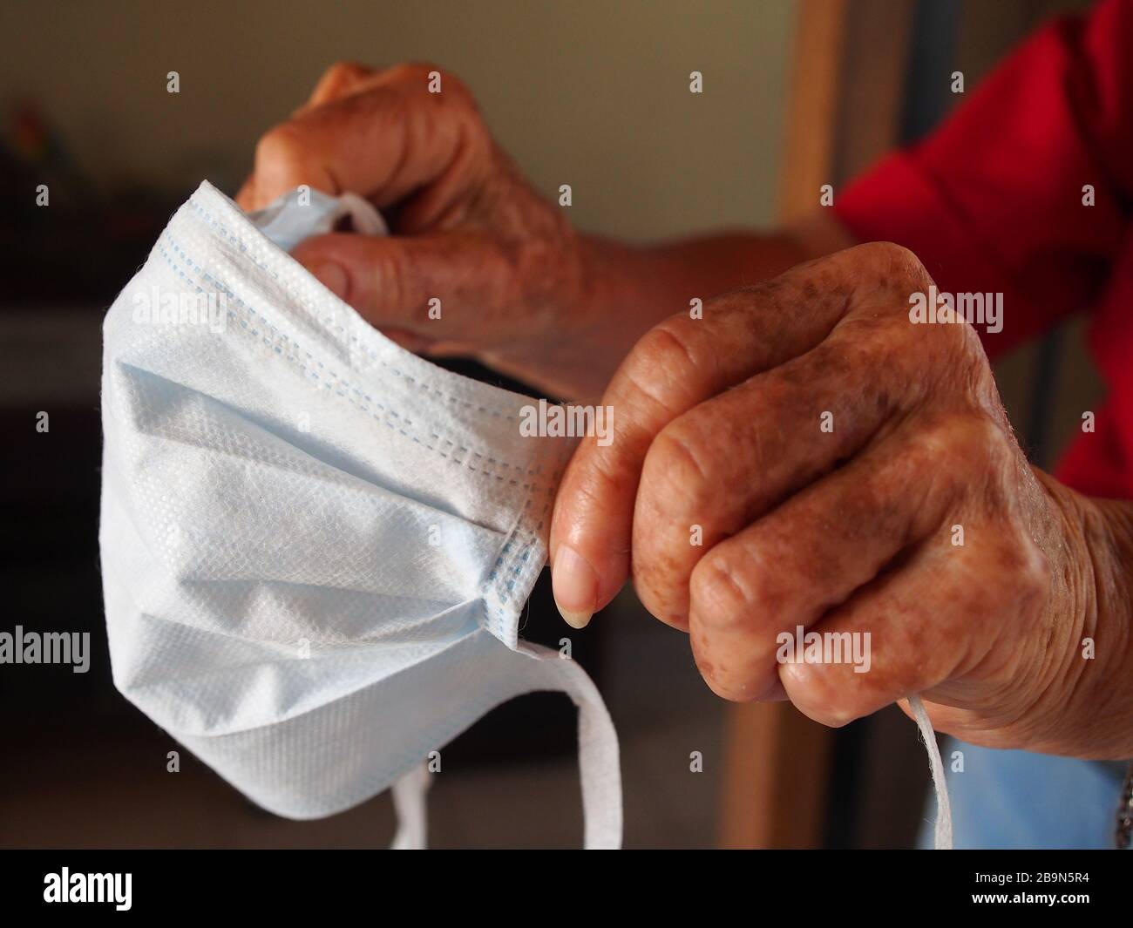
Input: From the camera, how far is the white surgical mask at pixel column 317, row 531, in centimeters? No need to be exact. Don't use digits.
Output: twenty-eight centimetres
